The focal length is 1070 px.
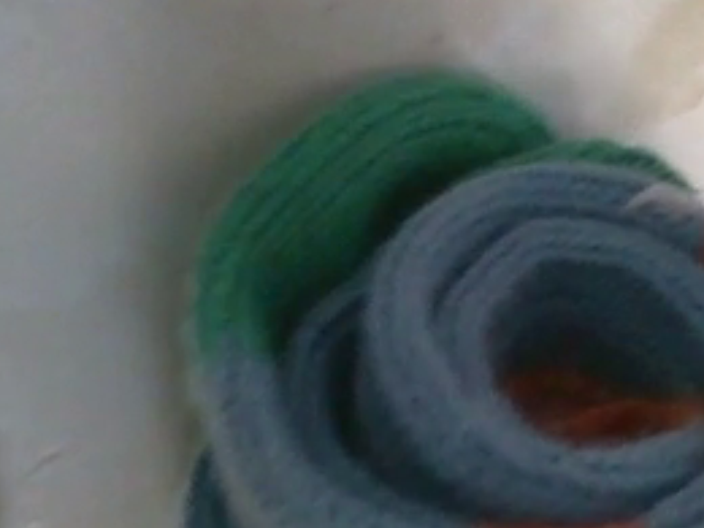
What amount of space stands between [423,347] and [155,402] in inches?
1.14

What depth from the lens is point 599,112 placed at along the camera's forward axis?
0.10 meters

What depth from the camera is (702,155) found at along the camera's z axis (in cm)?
11.0

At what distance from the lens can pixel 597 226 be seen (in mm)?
79

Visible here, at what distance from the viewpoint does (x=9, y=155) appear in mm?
72

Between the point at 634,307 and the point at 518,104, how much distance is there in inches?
0.87

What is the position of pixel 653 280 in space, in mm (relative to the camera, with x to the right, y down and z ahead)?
(22, 1, 77)

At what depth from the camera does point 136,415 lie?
91mm

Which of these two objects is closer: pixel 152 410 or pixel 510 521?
pixel 510 521

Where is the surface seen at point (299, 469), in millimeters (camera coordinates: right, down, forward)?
(-3, 13, 70)

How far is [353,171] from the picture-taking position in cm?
8.2

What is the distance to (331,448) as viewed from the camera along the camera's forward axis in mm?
73

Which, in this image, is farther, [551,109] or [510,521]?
[551,109]

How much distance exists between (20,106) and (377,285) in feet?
0.09

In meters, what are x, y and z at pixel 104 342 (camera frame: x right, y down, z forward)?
(-0.019, 0.006, 0.085)

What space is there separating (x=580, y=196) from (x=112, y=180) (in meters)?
0.03

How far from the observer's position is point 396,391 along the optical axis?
0.07 metres

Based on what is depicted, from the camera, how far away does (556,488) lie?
0.222 feet

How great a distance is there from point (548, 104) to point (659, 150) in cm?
1.8
